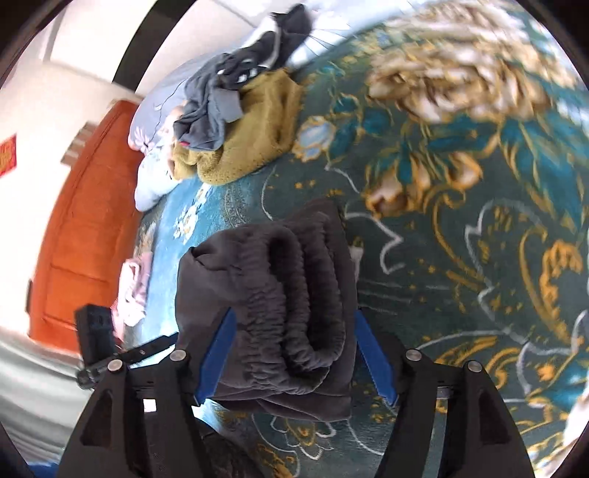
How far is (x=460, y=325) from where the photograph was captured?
0.357 ft

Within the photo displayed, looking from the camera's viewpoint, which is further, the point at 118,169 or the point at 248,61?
the point at 118,169

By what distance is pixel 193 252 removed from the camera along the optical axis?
17.0 centimetres

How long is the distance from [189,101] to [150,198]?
1.953ft

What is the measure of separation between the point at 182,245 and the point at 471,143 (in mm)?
555

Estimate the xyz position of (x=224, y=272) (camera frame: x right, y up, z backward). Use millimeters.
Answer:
(-45, -13, -141)

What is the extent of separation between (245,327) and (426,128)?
0.721ft

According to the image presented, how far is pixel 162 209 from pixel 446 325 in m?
0.94

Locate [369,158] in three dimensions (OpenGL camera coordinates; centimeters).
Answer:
(7.2, 9.0, -19.5)

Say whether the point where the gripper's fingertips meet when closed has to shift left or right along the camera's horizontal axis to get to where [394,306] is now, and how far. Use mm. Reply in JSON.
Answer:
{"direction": "right", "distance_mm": 70}

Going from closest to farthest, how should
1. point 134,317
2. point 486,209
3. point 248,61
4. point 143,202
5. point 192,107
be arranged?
point 486,209 < point 248,61 < point 192,107 < point 134,317 < point 143,202

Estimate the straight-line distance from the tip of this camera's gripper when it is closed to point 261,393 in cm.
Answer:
6.4

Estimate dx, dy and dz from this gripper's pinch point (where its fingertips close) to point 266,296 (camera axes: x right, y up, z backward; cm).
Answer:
(-1.7, 1.1, 0.0)

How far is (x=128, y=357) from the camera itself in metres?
0.18

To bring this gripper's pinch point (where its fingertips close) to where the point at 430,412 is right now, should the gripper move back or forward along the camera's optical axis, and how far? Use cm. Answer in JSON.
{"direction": "back", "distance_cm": 8.5}

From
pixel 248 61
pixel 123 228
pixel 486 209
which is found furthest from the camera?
pixel 123 228

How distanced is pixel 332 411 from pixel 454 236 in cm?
14.7

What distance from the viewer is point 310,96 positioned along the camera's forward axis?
0.986ft

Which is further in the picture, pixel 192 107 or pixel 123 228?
pixel 123 228

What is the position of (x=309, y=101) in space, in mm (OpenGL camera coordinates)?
(24, 238, -299)

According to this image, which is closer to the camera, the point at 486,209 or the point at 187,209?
the point at 486,209

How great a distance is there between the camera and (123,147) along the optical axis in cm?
105.0

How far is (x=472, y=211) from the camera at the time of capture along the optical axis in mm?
119

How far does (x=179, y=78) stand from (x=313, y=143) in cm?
100.5

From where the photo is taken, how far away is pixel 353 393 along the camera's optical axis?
14.5 centimetres

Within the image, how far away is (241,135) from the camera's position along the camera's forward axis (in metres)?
0.36

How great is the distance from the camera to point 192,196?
21.37 inches
